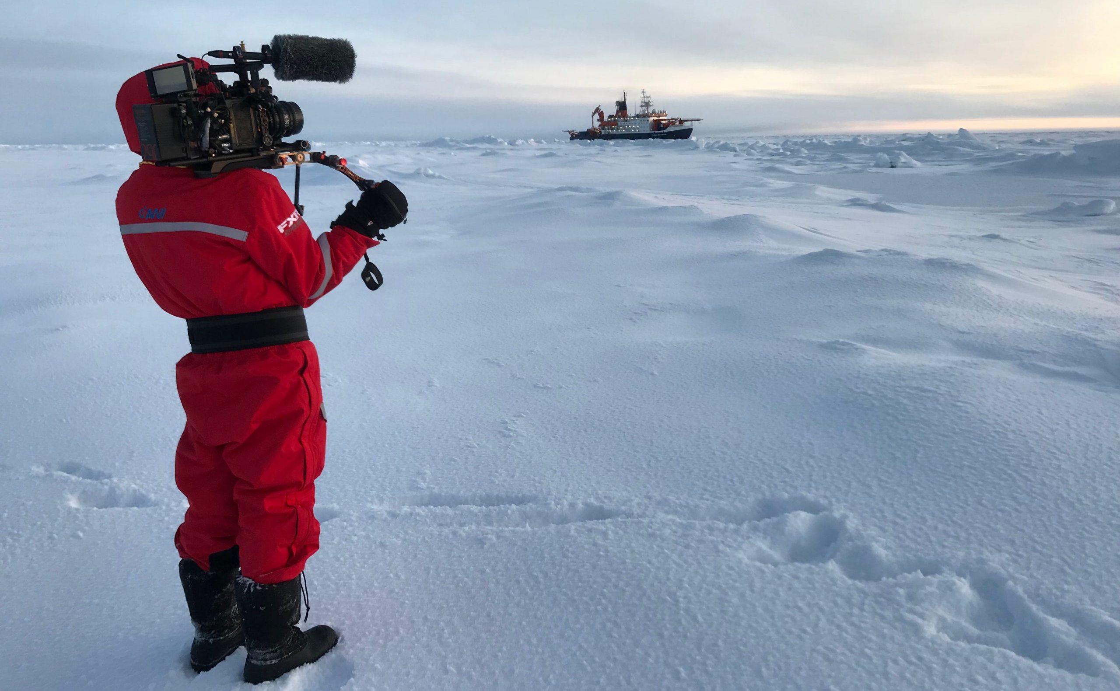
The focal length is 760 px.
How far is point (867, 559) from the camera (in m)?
2.301
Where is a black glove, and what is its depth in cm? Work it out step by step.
Position in the image: (375, 210)
Edge pixels: (333, 225), (404, 198)
Span in pixels = sqrt((404 - 333)^2 + (225 - 198)^2) = 76 px
Real span ≈ 20.9 cm
Distance = focal length * real span / span in pixels = 760 * 20.9 / 76 = 209.0 cm
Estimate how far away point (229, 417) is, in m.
1.951
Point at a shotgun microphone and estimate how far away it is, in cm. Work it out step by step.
Position in the image: (313, 58)
Edge pixels: (272, 55), (354, 62)
Span in pixels = sqrt((354 - 272)^2 + (62 - 55)^2) = 82 px
Real span ≈ 24.5 cm
Distance = focal length * real span / span in pixels = 760 * 24.5 / 82 = 227.1 cm
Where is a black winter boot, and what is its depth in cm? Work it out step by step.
Position in the image: (212, 608)
Edge pixels: (212, 556), (213, 668)
Span in pixels = sqrt((213 - 212)^2 + (668 - 556)^2) = 112 px
Real span ≈ 31.1 cm
Distance = focal length * real span / span in pixels = 760 * 31.1 / 112 = 211.0 cm
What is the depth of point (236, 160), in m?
1.938
